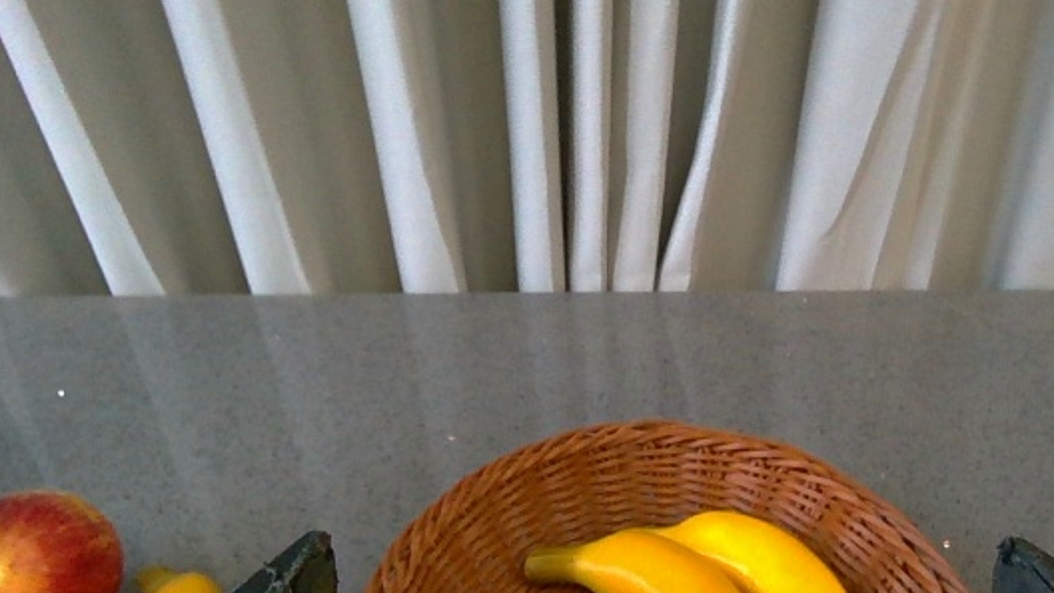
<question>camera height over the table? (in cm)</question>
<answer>30.8 cm.</answer>
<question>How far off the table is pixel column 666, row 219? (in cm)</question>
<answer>6.3 cm.</answer>
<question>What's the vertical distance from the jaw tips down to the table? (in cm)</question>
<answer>23.4 cm.</answer>
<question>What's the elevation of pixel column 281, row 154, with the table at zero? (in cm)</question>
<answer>12.0 cm.</answer>
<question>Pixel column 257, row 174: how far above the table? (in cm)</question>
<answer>10.8 cm.</answer>
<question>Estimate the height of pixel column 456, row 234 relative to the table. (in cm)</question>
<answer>4.8 cm.</answer>
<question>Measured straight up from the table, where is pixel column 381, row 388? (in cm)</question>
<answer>0.0 cm.</answer>
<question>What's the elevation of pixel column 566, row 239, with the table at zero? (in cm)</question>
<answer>4.6 cm.</answer>
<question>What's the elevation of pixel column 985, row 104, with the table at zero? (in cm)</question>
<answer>15.3 cm.</answer>
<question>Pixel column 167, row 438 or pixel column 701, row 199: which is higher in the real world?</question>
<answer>Pixel column 701, row 199.</answer>
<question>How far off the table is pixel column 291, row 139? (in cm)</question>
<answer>12.9 cm.</answer>
